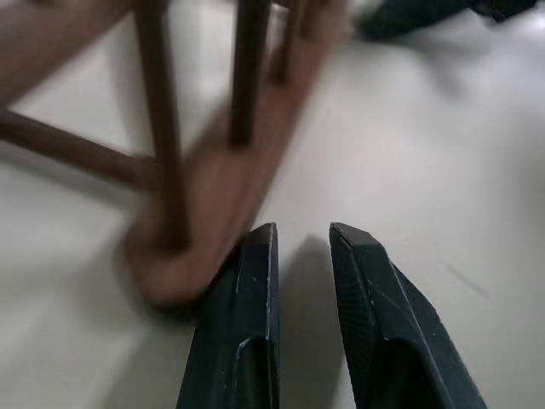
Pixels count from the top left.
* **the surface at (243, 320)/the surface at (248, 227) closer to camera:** The surface at (243, 320)
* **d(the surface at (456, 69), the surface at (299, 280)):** 17.1 centimeters
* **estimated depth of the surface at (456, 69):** 19.3 centimeters
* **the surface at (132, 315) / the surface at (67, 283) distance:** 2.0 centimeters
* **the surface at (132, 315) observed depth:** 8.4 centimeters
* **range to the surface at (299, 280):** 9.7 centimeters
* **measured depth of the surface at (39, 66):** 13.3 centimeters
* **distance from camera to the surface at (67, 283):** 8.6 centimeters
